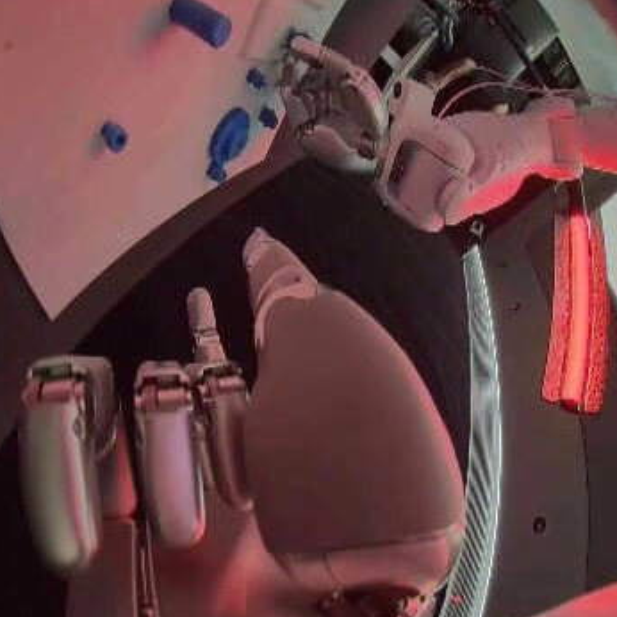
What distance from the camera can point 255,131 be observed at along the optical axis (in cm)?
31.4

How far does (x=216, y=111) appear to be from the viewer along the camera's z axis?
20.6 centimetres

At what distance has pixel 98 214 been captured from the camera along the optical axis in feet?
0.458

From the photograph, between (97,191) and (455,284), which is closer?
(97,191)

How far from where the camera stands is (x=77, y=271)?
5.83 inches

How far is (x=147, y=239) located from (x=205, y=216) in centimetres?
13.5

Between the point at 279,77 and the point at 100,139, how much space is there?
23.6cm

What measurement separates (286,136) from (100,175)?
1.299 ft

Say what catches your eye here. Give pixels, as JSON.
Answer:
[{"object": "board", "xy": [45, 107]}]

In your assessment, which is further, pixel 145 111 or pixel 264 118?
pixel 264 118

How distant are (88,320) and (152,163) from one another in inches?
7.02

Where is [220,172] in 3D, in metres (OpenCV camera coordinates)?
(-0.107, -0.141, 0.275)

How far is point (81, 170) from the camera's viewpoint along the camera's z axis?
0.323ft

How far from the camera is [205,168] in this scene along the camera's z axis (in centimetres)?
26.3

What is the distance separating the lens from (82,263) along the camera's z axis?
150mm

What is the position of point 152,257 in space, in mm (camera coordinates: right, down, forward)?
(-218, -63, 292)

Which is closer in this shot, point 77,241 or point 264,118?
point 77,241

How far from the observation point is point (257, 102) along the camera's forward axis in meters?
0.263
